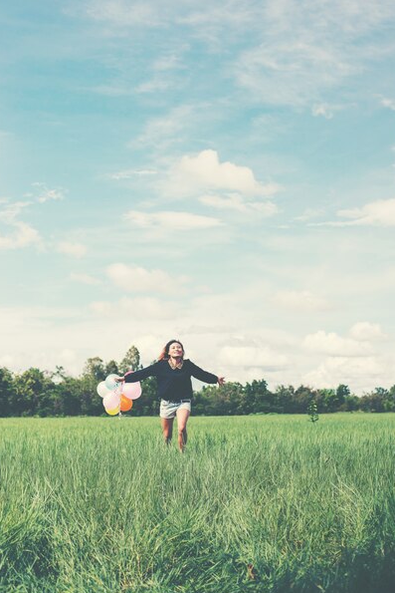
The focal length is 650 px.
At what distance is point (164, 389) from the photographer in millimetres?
10162

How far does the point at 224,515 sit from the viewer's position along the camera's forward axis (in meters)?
5.43

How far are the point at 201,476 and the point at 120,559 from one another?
2316 millimetres

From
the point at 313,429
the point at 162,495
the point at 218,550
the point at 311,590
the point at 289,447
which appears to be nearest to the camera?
the point at 311,590

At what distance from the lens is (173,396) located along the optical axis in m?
10.2

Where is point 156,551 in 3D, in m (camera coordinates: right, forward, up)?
(-0.30, 4.76, -1.88)

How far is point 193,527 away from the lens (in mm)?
5022

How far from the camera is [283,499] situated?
19.4 ft

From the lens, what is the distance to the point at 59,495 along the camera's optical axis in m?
5.86

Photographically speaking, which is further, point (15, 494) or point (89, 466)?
point (89, 466)

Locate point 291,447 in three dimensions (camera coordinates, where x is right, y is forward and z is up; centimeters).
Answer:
(138, 957, -224)

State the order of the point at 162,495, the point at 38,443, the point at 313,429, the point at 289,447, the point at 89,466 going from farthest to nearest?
1. the point at 313,429
2. the point at 38,443
3. the point at 289,447
4. the point at 89,466
5. the point at 162,495

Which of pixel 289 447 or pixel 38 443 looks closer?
pixel 289 447

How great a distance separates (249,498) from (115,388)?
274 inches

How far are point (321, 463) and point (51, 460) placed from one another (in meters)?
3.36

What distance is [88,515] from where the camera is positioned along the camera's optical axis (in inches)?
215

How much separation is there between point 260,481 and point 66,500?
2.28 meters

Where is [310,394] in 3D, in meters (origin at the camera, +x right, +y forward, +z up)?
(12.00, 68.44, -10.35)

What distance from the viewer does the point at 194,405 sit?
61.4 metres

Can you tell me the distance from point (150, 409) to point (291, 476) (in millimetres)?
54212

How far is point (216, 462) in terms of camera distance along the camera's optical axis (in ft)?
24.9

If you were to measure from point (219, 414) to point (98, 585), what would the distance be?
6025 cm

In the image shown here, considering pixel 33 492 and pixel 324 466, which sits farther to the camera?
pixel 324 466
